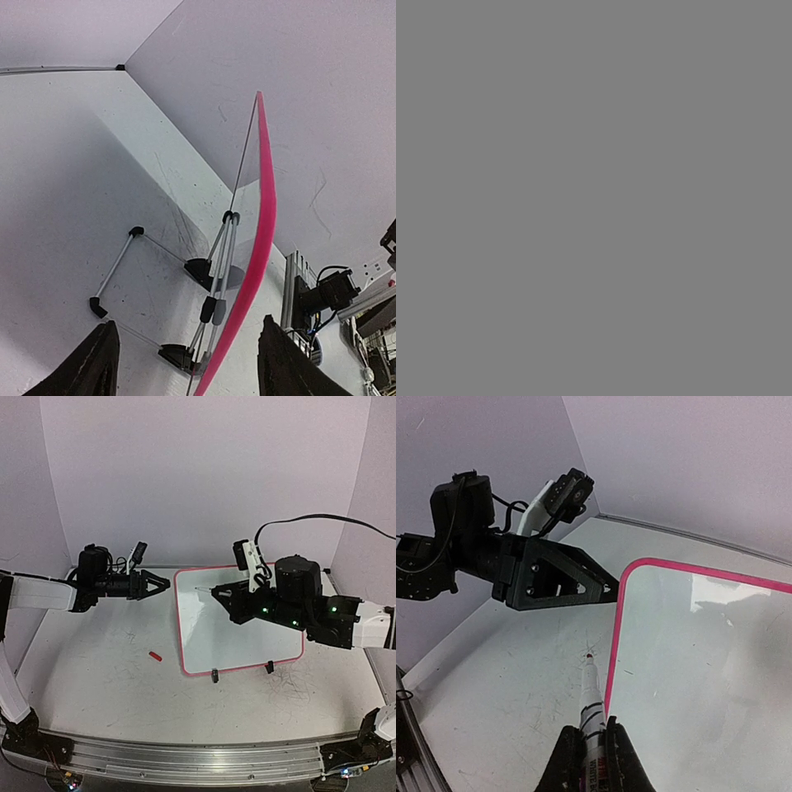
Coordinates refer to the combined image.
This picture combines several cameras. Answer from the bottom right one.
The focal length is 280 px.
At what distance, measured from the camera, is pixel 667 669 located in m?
0.214

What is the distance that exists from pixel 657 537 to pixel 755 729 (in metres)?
0.562

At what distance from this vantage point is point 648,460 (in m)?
0.617

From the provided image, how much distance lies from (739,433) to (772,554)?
10.39 inches

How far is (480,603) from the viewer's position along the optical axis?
2.308 feet

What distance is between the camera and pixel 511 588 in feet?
0.835

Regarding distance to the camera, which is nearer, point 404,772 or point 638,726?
point 638,726

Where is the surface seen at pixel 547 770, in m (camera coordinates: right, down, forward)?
(-0.012, 0.047, 0.065)

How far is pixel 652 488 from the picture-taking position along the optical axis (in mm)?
670

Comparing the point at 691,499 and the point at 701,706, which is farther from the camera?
the point at 691,499

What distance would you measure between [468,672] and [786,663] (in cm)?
54.6

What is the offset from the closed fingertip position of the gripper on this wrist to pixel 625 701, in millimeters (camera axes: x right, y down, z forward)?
(27, 43, 142)

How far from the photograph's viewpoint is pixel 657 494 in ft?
2.209

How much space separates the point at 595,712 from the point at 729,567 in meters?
0.522

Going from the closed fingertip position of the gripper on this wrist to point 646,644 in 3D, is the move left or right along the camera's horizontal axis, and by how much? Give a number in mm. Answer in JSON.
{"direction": "right", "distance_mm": 41}

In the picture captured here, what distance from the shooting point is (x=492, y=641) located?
22.76 inches

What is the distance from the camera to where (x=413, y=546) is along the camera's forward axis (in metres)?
0.291

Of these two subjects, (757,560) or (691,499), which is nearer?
(757,560)

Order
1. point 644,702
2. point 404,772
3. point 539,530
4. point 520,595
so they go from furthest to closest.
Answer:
point 404,772, point 539,530, point 520,595, point 644,702

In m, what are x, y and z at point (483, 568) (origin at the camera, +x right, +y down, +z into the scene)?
(-0.122, -0.028, 0.299)

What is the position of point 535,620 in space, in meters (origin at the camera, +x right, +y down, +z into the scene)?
(-0.122, 0.055, 0.587)

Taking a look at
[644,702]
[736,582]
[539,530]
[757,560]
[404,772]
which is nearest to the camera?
[736,582]

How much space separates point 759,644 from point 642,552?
0.494m

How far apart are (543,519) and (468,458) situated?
431 millimetres

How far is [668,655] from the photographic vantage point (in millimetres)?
215

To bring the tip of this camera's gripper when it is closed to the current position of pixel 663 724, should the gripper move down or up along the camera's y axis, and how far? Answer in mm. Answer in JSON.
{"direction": "down", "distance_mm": 58}

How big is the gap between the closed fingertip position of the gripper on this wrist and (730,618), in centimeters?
13.7
